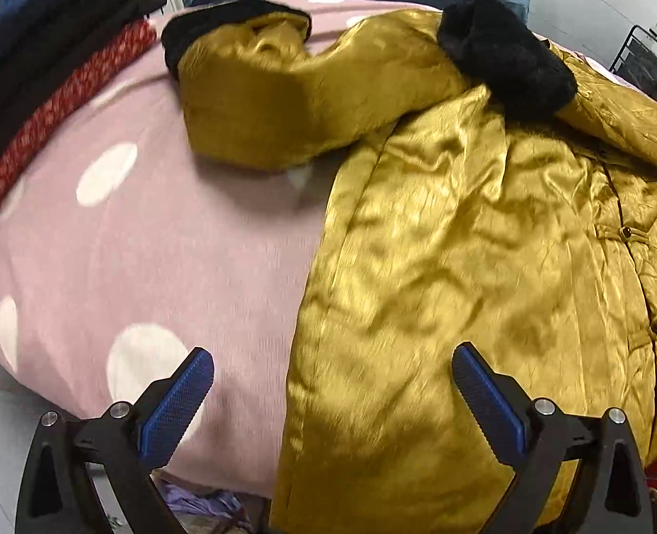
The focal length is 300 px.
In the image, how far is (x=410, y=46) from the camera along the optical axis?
15.7cm

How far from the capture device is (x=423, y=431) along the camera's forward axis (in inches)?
4.12

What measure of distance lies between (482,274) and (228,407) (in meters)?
0.147

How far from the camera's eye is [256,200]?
0.181 meters

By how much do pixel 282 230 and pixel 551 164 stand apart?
0.680 feet

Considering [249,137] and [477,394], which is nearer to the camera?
[477,394]

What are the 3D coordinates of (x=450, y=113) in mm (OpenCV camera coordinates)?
(81, -102, 165)

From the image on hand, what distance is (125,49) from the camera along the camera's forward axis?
256 millimetres

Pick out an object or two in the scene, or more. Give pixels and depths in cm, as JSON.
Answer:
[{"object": "jacket", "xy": [456, 245], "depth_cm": 14.5}, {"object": "soft matt pink dotted blanket", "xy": [108, 245], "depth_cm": 17.0}]

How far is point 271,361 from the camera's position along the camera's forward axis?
0.141 meters

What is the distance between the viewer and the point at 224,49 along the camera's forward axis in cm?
13.2

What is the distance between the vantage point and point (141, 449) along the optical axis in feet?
0.177

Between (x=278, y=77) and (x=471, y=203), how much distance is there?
12.9 cm

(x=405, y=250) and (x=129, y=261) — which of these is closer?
(x=405, y=250)

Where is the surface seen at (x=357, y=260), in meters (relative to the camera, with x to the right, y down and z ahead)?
(0.014, -0.003, 0.135)

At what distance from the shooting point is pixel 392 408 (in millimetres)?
109

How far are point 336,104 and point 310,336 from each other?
0.119 metres
